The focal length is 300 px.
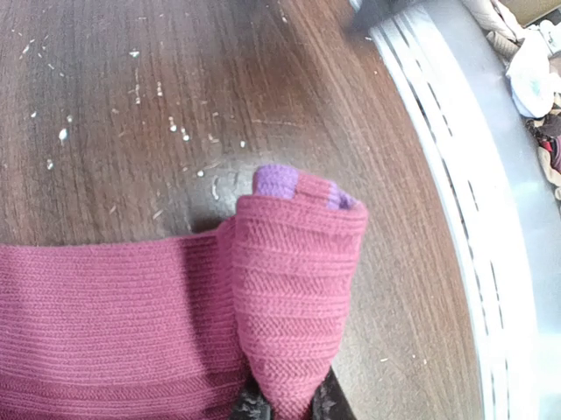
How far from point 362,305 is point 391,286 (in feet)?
0.067

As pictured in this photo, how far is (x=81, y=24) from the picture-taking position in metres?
0.087

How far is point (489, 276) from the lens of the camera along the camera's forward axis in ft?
0.599

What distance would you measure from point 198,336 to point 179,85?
0.308ft

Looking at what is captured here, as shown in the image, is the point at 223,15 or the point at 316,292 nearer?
the point at 316,292

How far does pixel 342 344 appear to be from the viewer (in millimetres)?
114

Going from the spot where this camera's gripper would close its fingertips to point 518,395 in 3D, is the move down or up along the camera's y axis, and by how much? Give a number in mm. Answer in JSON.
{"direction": "down", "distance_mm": 116}

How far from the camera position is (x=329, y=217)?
0.072m

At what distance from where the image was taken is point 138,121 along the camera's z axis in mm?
94

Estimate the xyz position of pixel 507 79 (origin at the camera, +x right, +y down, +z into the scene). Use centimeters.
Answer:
(33.8, -21.5, 33.2)

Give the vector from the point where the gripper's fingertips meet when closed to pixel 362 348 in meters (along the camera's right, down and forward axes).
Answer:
(0.031, 0.004, 0.025)

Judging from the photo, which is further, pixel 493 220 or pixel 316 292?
pixel 493 220

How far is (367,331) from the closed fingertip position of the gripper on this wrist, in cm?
4.5

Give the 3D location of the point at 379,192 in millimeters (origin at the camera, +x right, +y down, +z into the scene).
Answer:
(45, -13, 142)

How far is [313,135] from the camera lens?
130 millimetres

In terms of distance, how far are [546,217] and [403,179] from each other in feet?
1.079

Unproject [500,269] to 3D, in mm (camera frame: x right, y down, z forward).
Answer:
(170, 41, 193)

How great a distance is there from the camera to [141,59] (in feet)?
0.324

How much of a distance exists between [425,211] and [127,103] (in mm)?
158

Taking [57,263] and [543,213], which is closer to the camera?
[57,263]

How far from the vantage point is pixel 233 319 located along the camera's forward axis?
0.285 ft

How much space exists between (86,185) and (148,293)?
0.042 m

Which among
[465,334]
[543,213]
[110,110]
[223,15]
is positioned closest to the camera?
[110,110]

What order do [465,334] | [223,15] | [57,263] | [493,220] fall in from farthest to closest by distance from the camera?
[493,220] > [465,334] > [223,15] > [57,263]

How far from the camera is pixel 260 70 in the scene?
0.125 metres

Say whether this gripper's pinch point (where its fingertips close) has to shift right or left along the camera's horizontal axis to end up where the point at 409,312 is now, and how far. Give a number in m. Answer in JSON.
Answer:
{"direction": "right", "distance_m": 0.060}

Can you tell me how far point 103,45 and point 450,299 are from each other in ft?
0.724
